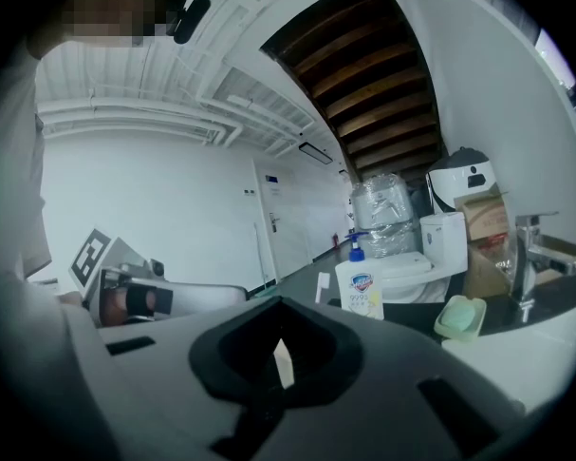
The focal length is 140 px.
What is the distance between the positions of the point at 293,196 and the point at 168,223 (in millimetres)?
2196

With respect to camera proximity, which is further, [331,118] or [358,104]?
[331,118]

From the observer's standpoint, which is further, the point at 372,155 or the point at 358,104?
the point at 372,155

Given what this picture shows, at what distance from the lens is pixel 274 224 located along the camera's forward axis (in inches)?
94.58

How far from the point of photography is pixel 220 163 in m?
1.860

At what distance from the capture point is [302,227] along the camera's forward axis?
289.2 cm

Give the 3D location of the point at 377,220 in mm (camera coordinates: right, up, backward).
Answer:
(750, 87, -1092)

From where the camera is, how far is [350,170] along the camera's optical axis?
2033mm

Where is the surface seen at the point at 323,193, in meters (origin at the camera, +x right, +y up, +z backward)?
(0.944, 0.997, -3.729)

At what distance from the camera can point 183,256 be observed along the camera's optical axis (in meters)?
1.397

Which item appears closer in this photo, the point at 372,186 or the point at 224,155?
the point at 372,186

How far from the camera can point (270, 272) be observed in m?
2.193

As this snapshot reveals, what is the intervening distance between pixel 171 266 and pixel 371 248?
200.9cm

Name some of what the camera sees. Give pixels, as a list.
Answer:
- toothbrush [321, 287]

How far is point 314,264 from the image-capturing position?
2813mm

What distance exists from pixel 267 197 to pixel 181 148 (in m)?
1.468

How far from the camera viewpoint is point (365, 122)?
127.4 centimetres

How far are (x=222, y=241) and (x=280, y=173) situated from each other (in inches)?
68.19
